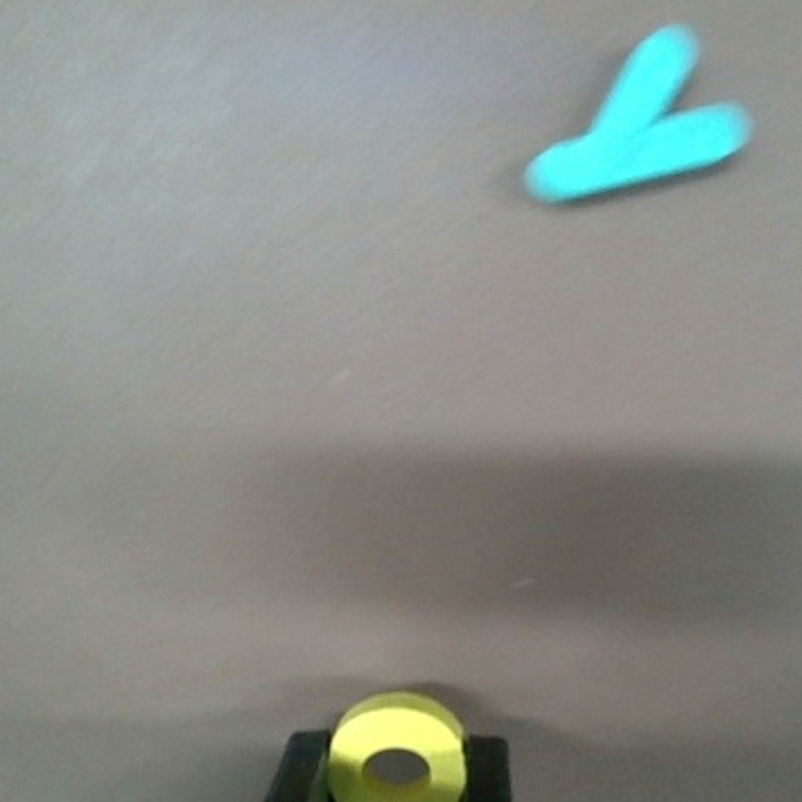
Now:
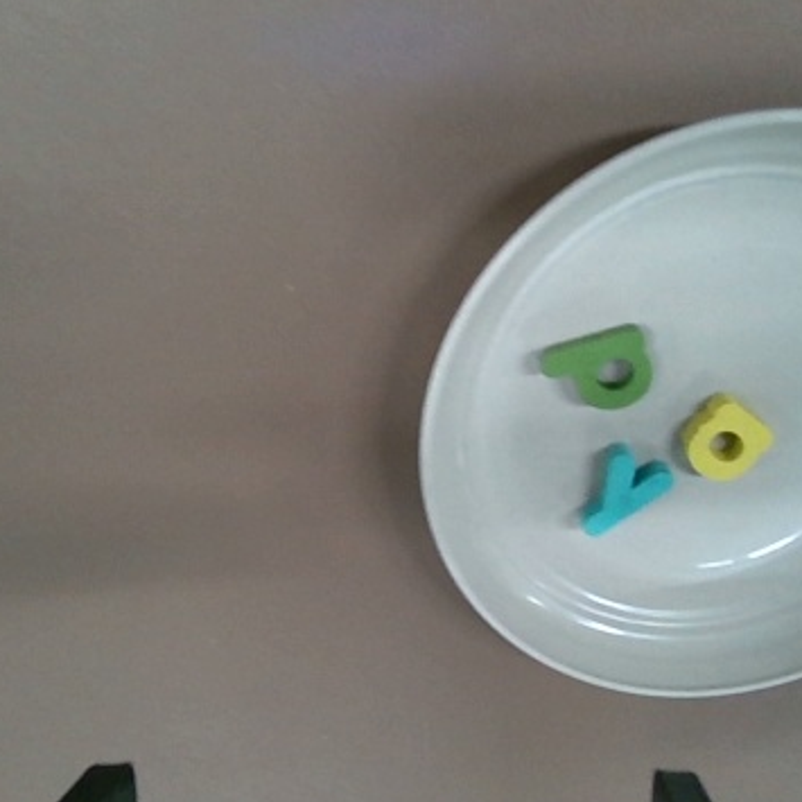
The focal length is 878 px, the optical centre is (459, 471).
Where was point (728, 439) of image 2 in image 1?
out of view
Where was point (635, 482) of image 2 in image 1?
out of view
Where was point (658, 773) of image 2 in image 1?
on the gripper
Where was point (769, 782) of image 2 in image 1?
out of view
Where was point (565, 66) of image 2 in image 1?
out of view
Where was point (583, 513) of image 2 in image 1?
out of view
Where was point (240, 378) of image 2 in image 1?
out of view
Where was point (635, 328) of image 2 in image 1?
out of view
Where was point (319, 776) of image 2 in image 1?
out of view
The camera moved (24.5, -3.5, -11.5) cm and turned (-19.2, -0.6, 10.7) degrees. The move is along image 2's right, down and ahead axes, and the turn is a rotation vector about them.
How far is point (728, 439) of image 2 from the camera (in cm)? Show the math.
Same point in image 1: out of view, so can't triangulate
Depth ≈ 29.1 cm
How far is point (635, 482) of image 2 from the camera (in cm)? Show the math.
Same point in image 1: out of view, so can't triangulate
Depth ≈ 29.1 cm
